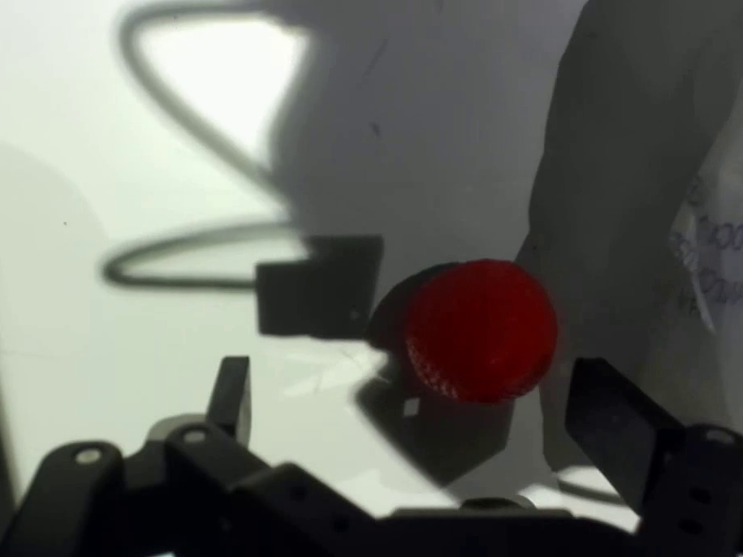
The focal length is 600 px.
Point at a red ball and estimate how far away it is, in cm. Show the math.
Pixel: (479, 317)
Edges: (404, 331), (557, 331)
Size in the image = 557 - 404 = 153 px
Actual size ~ 4.5 cm
Distance = focal length * actual size / size in the image = 600 * 4.5 / 153 = 17.6 cm
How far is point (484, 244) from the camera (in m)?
0.199
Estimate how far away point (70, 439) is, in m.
0.253
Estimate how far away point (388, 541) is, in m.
0.080
